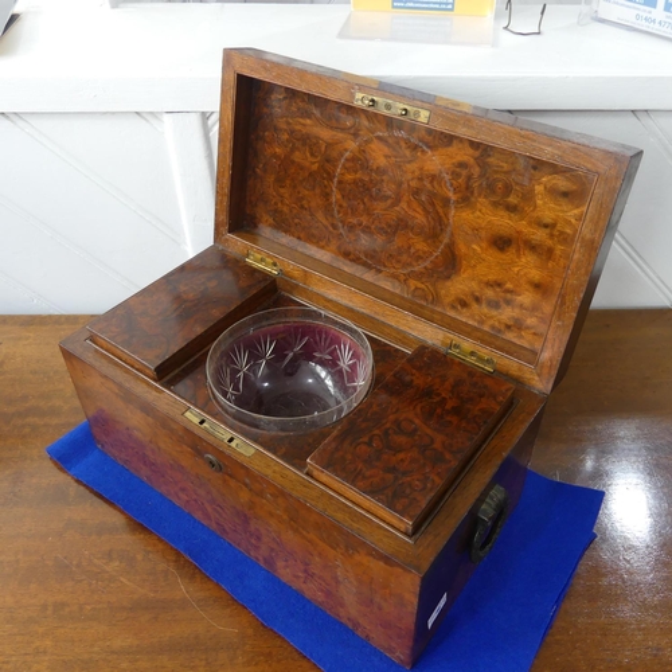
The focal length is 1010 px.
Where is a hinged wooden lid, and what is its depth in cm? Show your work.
Location: (421, 207)
Edge pixels: (223, 131), (594, 280)
Size in pixels = √((594 − 223)² + (280 − 131)²) = 400 px
Physical size ≈ 26.5 cm
Distance from the camera = focal length × physical size / size in pixels = 1010 × 26.5 / 400 = 66.9 cm
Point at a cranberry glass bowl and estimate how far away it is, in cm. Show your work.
Location: (289, 370)
Edge pixels: (207, 375), (372, 363)
Size in pixels = √((372 − 207)² + (375 − 363)²) = 165 px
Physical size ≈ 11.7 cm
Distance from the camera = focal length × physical size / size in pixels = 1010 × 11.7 / 165 = 71.6 cm
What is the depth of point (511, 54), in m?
0.756
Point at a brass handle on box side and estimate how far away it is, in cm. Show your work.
Location: (489, 523)
Edge pixels: (476, 563), (501, 487)
Size in pixels = √((501 − 476)² + (563 − 487)²) = 80 px
Physical size ≈ 4.9 cm
Distance from the camera = focal length × physical size / size in pixels = 1010 × 4.9 / 80 = 61.9 cm
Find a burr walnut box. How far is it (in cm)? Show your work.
Location: (379, 335)
Edge pixels: (261, 561), (460, 104)
Size in pixels = √((460 − 261)² + (561 − 104)²) = 498 px
Physical size ≈ 32.4 cm
Distance from the camera = focal length × physical size / size in pixels = 1010 × 32.4 / 498 = 65.7 cm
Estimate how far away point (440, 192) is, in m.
0.658
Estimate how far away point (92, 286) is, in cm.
93.4
